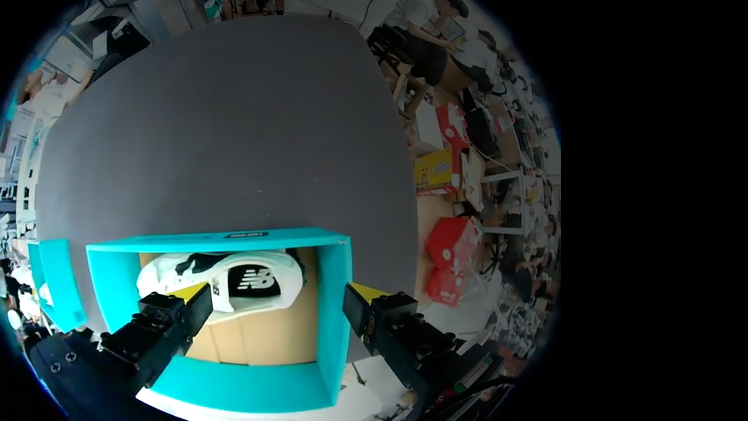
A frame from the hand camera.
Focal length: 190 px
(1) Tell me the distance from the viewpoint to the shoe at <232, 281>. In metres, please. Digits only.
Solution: 0.260
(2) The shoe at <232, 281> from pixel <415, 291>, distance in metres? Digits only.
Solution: 1.475
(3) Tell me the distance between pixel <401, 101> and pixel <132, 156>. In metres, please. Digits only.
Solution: 1.393
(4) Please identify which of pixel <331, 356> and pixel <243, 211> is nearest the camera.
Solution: pixel <331, 356>
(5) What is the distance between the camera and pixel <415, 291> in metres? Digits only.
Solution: 1.060
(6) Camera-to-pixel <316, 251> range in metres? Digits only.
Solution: 0.307
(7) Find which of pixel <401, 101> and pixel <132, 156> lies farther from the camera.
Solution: pixel <401, 101>
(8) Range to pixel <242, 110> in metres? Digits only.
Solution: 0.312
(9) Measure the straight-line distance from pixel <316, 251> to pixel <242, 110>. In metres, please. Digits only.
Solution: 0.296
